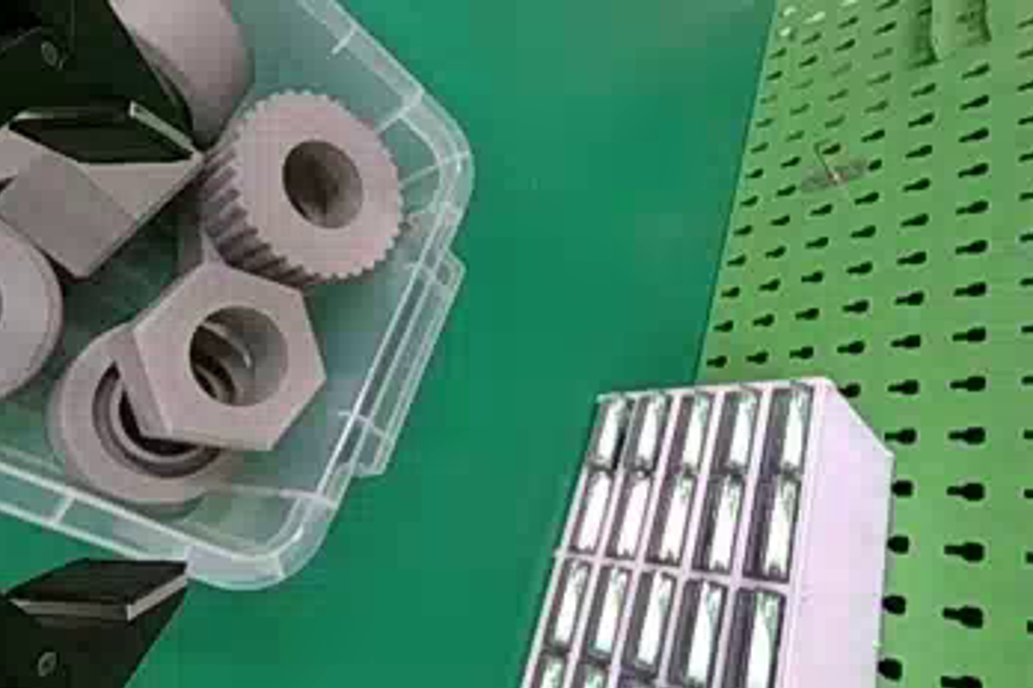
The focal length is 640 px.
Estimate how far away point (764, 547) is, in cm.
45.2
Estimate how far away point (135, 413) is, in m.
0.32
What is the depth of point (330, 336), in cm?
37.4
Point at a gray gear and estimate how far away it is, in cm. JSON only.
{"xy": [316, 200], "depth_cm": 39.8}
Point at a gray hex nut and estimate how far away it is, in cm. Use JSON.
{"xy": [221, 298], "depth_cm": 31.2}
